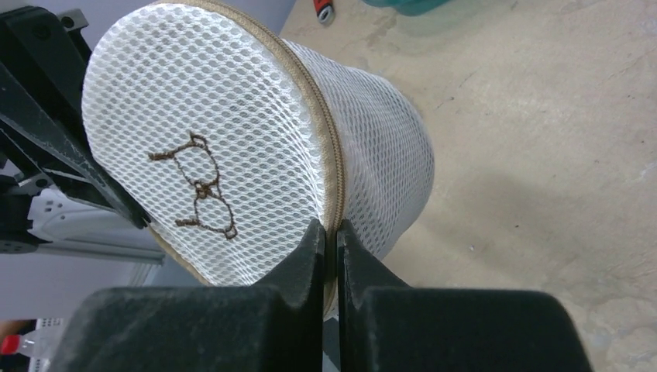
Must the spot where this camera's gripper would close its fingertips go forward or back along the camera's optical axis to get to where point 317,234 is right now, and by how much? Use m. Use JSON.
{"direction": "back", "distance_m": 0.030}

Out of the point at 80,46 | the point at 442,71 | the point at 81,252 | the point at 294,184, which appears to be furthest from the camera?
the point at 81,252

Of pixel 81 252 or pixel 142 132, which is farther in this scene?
pixel 81 252

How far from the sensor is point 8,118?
17.4 centimetres

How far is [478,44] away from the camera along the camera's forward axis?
0.411 meters

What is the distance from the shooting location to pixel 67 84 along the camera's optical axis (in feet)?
0.605

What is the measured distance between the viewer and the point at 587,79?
1.070 ft

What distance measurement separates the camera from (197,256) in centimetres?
18.7

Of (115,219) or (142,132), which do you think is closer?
(142,132)

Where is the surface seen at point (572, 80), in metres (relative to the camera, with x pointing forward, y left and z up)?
(0.334, -0.238, 0.111)

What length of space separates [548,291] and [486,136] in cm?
17.1

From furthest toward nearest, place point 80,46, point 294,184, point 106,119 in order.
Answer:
1. point 80,46
2. point 106,119
3. point 294,184

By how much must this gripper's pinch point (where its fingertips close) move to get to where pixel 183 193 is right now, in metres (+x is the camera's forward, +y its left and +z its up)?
(0.019, 0.074, 0.014)

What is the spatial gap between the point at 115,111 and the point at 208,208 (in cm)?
6.2

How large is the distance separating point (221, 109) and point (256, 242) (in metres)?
0.065

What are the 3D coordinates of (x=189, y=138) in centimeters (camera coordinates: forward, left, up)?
(15.0, 6.5, 2.4)

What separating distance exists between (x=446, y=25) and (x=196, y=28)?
1.361 ft

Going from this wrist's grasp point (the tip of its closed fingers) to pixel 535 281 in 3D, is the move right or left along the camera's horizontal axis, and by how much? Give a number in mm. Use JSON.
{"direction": "right", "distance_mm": 190}

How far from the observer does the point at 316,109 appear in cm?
11.9

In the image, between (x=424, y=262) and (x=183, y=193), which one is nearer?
(x=183, y=193)

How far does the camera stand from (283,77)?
11.7cm

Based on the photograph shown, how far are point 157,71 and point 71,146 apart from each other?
8.4 cm

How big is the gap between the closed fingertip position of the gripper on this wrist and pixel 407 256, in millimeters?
278

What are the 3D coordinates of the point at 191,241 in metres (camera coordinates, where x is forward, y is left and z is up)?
(0.183, 0.078, -0.027)

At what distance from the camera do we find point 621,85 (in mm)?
307

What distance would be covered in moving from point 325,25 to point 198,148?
1.824 feet

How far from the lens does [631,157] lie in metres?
0.290
